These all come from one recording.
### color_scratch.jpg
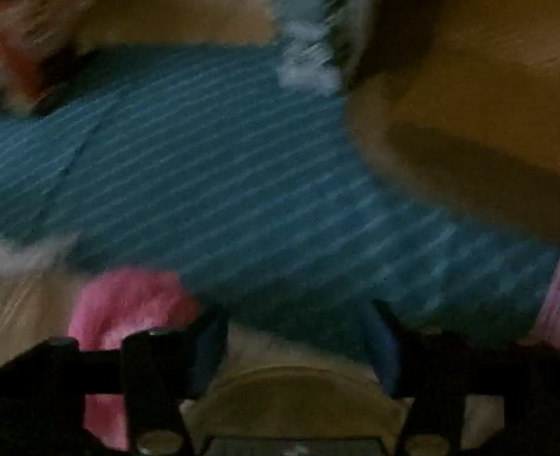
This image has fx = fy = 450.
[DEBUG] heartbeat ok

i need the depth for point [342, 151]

8.8 in

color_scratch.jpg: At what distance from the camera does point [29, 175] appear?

10.1 in

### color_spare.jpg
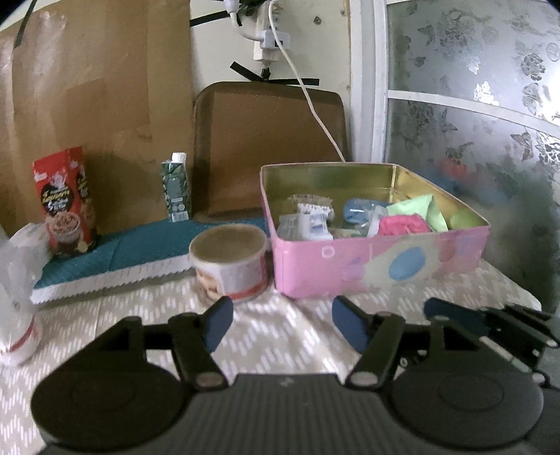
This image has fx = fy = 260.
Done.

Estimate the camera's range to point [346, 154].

24.6 in

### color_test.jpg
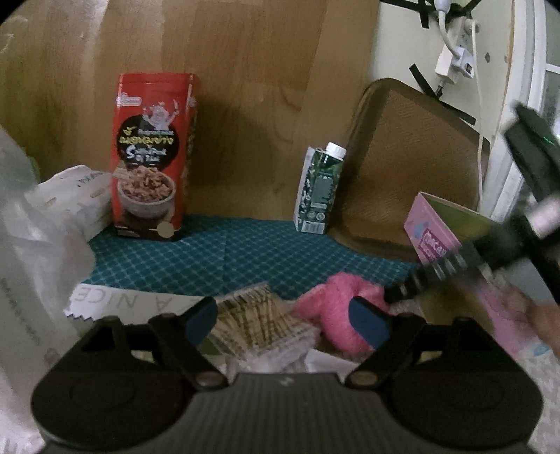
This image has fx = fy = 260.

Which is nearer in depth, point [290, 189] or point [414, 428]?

point [414, 428]

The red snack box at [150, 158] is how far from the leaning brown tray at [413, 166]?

15.7 in

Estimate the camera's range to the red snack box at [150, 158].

9.0 in

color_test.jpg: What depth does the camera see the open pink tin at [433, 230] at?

12.4 in

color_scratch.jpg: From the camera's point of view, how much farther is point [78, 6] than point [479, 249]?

4.7 in

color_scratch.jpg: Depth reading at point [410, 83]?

9.5 in

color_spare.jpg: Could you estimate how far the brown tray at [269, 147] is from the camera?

20.8 in

